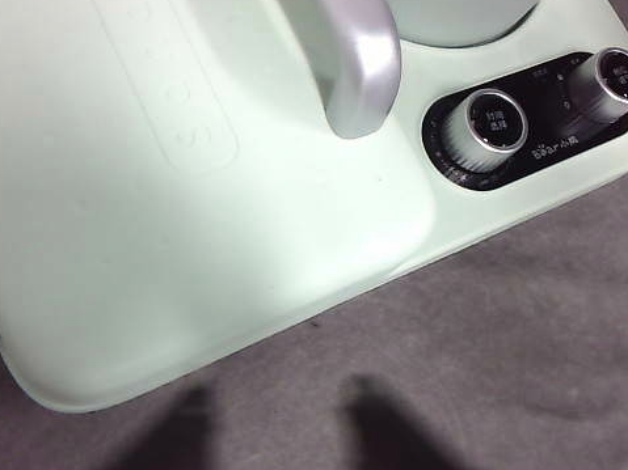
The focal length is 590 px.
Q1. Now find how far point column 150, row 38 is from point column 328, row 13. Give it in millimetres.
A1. 67 mm

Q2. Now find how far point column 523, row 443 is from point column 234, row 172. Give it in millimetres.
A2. 212 mm

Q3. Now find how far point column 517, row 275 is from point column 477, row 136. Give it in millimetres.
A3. 110 mm

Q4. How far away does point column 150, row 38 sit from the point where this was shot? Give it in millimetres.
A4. 219 mm

